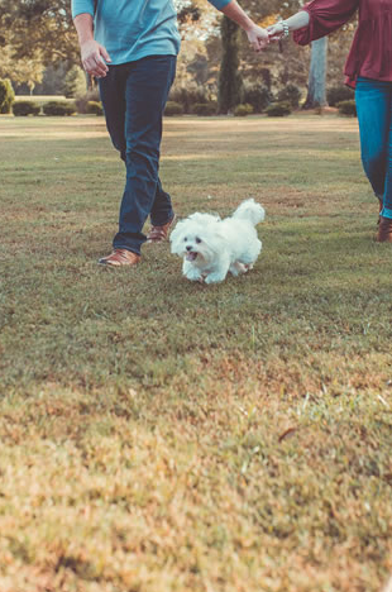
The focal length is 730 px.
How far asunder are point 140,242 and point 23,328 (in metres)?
1.47

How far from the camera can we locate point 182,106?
39299mm

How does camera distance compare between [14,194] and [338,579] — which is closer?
[338,579]

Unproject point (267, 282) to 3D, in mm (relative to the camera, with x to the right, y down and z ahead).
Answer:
(398, -76, 4052)

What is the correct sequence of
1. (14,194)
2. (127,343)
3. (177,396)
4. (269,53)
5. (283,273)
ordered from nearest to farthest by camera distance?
(177,396) → (127,343) → (283,273) → (14,194) → (269,53)

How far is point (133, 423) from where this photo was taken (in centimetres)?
225

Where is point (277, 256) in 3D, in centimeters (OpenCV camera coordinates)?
(53, -26, 469)

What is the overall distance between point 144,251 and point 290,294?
4.48ft

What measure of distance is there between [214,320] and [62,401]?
1091 millimetres

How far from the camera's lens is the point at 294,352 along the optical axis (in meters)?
2.91

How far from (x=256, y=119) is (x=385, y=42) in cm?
2303

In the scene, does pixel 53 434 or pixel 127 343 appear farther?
pixel 127 343

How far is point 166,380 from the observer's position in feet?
8.54

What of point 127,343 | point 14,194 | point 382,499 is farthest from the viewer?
point 14,194

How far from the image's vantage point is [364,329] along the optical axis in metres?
3.19

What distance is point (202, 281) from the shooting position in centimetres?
408

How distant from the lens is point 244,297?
3.73 metres

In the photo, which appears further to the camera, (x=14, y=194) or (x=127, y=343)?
(x=14, y=194)

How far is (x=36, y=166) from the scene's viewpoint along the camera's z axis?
10.1m

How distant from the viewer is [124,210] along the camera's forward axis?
14.6ft

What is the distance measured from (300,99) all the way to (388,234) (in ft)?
128

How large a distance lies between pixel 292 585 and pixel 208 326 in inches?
68.1

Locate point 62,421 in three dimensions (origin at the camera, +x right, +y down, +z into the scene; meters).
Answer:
(-0.41, 0.38, 2.25)
